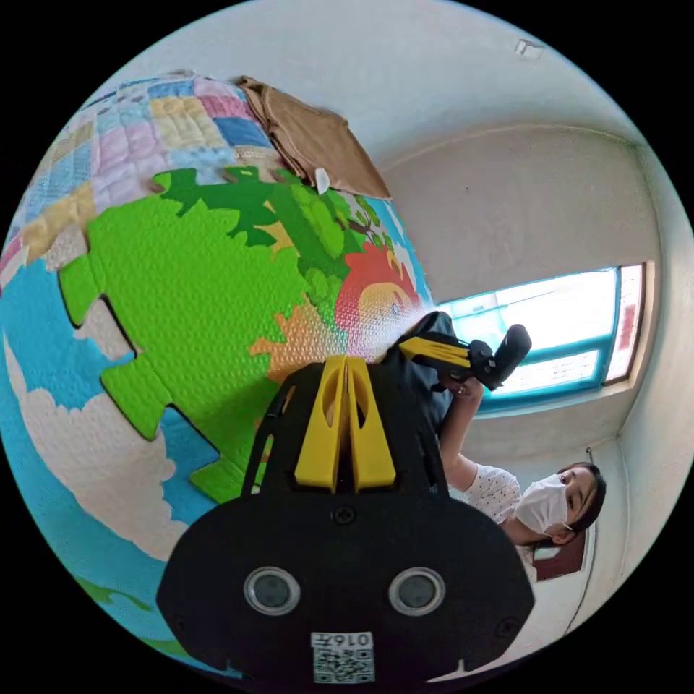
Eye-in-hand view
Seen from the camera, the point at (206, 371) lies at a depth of 118 mm.
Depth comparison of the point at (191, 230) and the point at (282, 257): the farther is the point at (282, 257).
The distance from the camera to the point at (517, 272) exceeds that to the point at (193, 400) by 1072 mm.
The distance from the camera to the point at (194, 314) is 116 mm.
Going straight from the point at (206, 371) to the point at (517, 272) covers 1874 mm.
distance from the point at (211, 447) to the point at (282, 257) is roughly 180 mm
